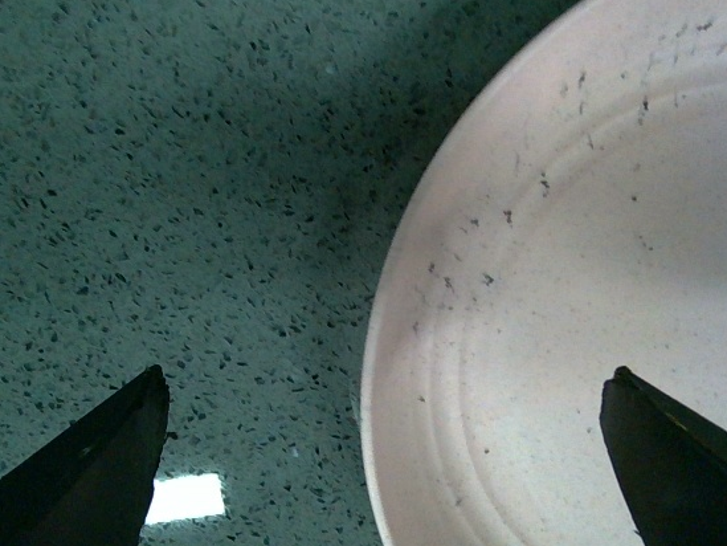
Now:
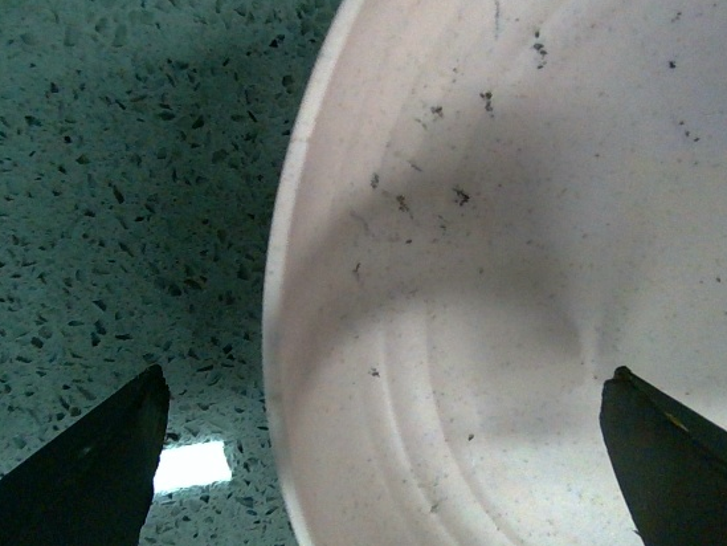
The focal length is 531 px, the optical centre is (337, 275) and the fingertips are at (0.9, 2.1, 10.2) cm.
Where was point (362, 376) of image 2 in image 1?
[413, 401]
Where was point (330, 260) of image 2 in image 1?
[400, 320]
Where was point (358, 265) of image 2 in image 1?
[416, 323]
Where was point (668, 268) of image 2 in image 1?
[630, 336]
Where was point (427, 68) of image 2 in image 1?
[469, 194]
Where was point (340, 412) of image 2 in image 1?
[398, 425]
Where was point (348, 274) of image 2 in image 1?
[410, 329]
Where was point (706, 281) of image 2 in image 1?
[658, 347]
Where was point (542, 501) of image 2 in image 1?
[537, 503]
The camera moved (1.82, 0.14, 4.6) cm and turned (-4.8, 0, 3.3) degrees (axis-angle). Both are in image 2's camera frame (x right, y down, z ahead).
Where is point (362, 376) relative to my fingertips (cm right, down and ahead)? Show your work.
Same point in image 1: (413, 401)
Lens distortion: small
Corrected for the turn = (413, 401) rotated by (4.8, 0, -3.3) degrees = (418, 350)
Shift in x = 418 - 362 = 56 px
Pixels from centre = 418 - 337 = 81 px
Depth = (focal length × move right - pixels from centre × move ahead) / shift = (531 × 1.82 - 81 × 4.6) / 56 = (966.42 - 372.6) / 56 = 593.82 / 56 = 10.6 cm
Right of the camera = (x - centre x) × depth / focal length = (362 - 337) × 10.6 / 531 = 0.5 cm
Down from the camera = (y - centre y) × depth / focal length = (376 - 275) × 10.6 / 531 = 2.0 cm
From the fingertips = (right, down, depth) - fingertips = (0.5, 2.0, 10.6) - (0.9, 2.1, 10.2) = (-0.4, -0.1, 0.4) cm
Would the fingertips close on that exact spot? yes
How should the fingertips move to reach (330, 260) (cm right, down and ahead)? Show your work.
Same point in image 1: (400, 320)
Lens distortion: small
Corrected for the turn = (400, 320) rotated by (4.8, 0, -3.3) degrees = (401, 272)
Shift in x = 401 - 330 = 71 px
Pixels from centre = 401 - 337 = 64 px
Depth = (focal length × move right - pixels from centre × move ahead) / shift = (531 × 1.82 - 64 × 4.6) / 71 = (966.42 - 294.4) / 71 = 672.02 / 71 = 9.5 cm
Right of the camera = (x - centre x) × depth / focal length = (330 - 337) × 9.5 / 531 = -0.1 cm
Down from the camera = (y - centre y) × depth / focal length = (260 - 275) × 9.5 / 531 = -0.3 cm
From the fingertips = (right, down, depth) - fingertips = (-0.1, -0.3, 9.5) - (0.9, 2.1, 10.2) = (-1.0, -2.4, -0.7) cm
Would the fingertips close on that exact spot? no
